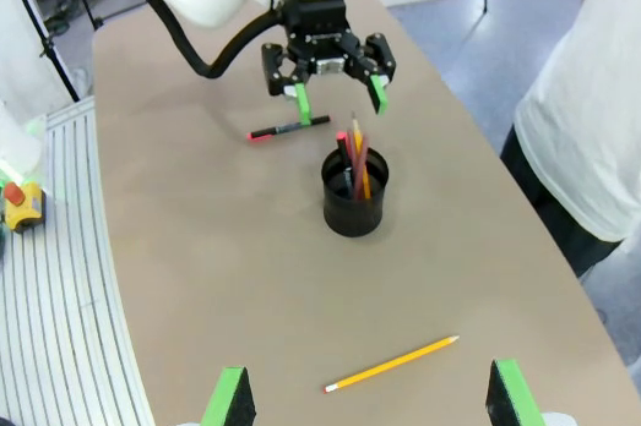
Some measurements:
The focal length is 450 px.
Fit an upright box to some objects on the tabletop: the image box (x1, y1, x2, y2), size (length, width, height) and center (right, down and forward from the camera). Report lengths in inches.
- black pen holder: [321, 149, 389, 237]; [3.3, 3.2, 3.6]; [1.7, -0.8, 22.8] in

